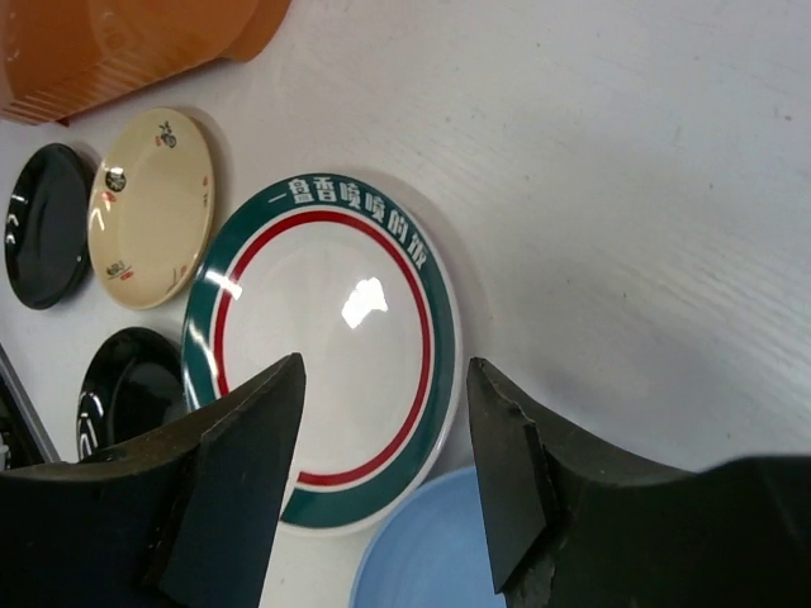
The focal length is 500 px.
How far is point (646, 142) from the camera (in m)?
0.213
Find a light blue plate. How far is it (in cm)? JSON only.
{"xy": [426, 560], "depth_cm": 24.8}
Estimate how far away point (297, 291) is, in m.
0.309
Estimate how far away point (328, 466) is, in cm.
28.6
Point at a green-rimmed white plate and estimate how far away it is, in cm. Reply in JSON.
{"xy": [322, 271], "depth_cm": 29.9}
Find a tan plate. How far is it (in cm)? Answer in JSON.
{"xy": [150, 215], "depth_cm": 38.9}
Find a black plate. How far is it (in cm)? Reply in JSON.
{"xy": [46, 218], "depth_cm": 46.6}
